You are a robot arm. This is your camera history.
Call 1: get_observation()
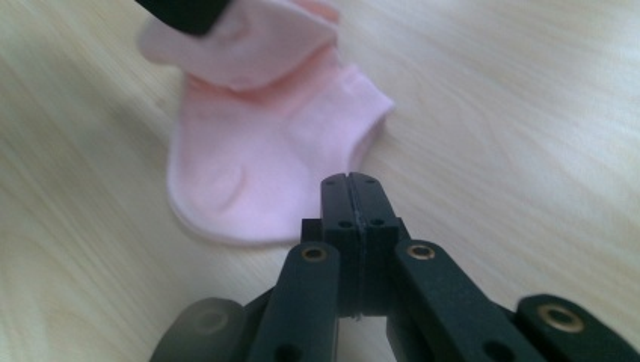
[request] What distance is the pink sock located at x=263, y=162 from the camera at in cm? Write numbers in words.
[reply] Twelve centimetres
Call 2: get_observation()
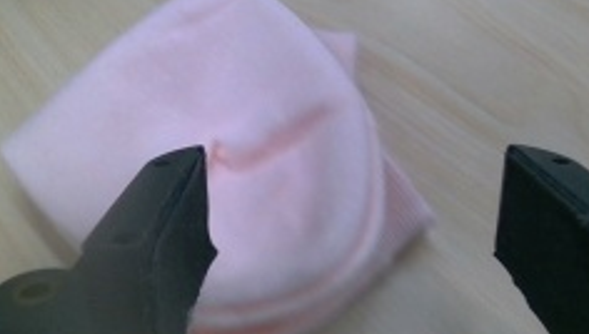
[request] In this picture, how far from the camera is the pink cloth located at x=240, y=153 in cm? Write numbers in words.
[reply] Thirteen centimetres
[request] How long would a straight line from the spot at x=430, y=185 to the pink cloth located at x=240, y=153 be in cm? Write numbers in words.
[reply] Five centimetres
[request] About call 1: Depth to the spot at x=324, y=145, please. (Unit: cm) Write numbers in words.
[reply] Thirteen centimetres
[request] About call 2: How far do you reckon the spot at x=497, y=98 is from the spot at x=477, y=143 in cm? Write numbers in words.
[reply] Two centimetres
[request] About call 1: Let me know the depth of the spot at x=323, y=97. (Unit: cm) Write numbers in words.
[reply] Fourteen centimetres
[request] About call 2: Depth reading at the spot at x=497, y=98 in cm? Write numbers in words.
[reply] Sixteen centimetres
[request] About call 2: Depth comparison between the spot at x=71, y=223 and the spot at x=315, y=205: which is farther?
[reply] The spot at x=315, y=205
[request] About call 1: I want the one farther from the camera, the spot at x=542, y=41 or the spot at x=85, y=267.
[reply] The spot at x=542, y=41
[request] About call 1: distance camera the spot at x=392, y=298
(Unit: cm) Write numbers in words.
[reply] Seven centimetres
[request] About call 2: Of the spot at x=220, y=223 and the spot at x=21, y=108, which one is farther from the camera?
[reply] The spot at x=21, y=108
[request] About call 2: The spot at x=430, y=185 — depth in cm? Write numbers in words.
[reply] Fifteen centimetres
